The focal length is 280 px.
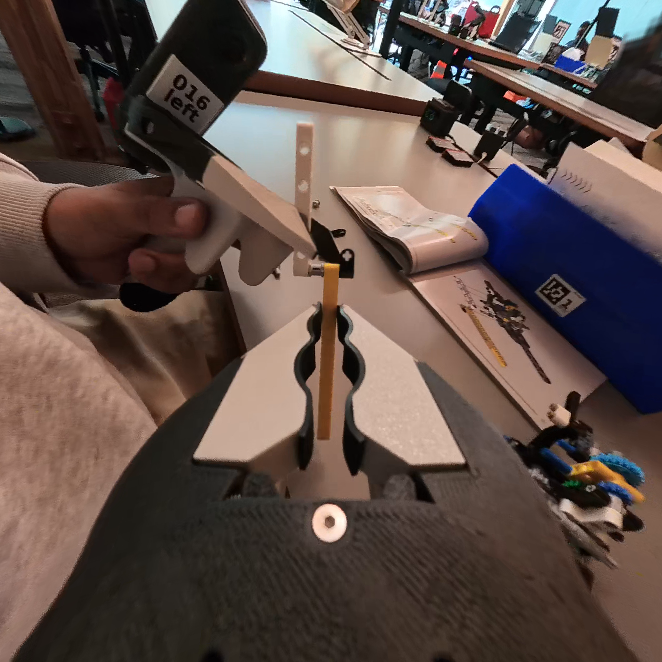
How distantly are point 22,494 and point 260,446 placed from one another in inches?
4.01

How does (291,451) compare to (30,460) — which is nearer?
(291,451)

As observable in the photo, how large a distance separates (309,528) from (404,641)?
1.9cm

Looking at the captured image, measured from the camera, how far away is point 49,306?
0.252 m

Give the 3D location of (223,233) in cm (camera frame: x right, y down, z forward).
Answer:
(-5.5, -5.0, 14.3)

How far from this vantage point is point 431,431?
0.232 feet

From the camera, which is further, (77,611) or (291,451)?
(291,451)

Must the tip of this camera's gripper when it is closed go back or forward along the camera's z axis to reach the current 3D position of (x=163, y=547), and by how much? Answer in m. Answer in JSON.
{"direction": "back", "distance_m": 0.106}

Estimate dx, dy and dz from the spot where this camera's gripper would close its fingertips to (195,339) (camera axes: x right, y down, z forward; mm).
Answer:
(-120, 22, 94)

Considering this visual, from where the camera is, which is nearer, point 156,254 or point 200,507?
point 200,507

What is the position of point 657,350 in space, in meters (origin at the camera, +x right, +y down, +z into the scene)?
(0.283, 0.017, 0.241)

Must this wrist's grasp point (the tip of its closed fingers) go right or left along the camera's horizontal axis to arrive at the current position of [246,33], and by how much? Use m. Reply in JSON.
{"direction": "left", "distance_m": 0.052}

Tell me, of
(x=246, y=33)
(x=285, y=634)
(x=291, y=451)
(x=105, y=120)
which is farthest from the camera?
(x=105, y=120)

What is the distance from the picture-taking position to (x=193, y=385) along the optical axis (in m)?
0.220

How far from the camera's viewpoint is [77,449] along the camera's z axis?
113 millimetres

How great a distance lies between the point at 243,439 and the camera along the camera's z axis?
0.068 meters

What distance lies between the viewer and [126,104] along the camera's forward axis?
0.161 metres

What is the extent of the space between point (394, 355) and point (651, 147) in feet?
1.706

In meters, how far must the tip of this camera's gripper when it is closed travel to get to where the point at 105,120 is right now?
2.496

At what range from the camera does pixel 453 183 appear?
50.8 cm

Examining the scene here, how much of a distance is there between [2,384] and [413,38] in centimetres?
323.4

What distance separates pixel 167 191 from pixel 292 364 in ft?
0.493

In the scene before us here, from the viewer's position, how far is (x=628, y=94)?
6.270 feet

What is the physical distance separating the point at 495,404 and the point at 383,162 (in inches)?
17.65

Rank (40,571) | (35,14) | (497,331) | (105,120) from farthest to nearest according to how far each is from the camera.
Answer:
(105,120)
(35,14)
(497,331)
(40,571)

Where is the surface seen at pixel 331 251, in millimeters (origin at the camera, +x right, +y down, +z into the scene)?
(0, -43, 149)

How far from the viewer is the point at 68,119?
1324 millimetres
